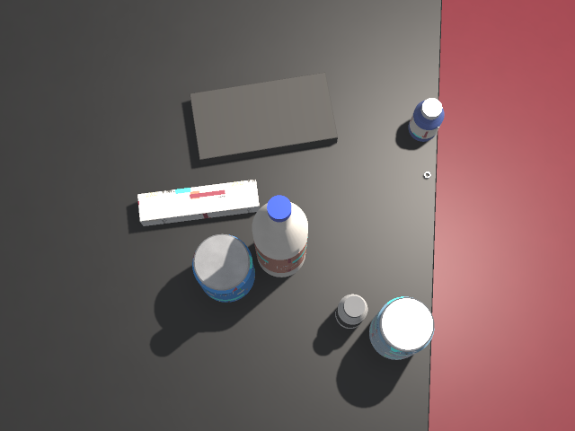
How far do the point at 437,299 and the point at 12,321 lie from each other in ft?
3.774

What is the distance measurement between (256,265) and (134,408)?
0.281 metres

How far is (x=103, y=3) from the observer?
1438 mm

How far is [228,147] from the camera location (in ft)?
4.428

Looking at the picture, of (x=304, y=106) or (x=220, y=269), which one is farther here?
(x=304, y=106)

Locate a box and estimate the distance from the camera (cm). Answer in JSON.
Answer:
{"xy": [263, 118], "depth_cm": 136.1}

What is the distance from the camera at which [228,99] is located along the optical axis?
1.368 m

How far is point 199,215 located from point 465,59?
1.214 m

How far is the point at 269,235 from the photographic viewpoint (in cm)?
112.1

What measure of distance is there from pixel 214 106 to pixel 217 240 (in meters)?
0.252

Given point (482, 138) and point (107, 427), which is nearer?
point (107, 427)

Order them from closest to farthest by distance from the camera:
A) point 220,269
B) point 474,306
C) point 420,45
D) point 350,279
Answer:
1. point 220,269
2. point 350,279
3. point 420,45
4. point 474,306

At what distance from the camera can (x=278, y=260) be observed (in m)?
1.193

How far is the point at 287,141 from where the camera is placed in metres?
1.352

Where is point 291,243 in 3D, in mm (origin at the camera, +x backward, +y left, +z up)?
(-1136, -5, -37)

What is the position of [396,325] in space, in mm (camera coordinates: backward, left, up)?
(-1177, -149, -150)

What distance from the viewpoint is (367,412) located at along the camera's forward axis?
128.6 centimetres

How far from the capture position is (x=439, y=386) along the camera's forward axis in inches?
82.64
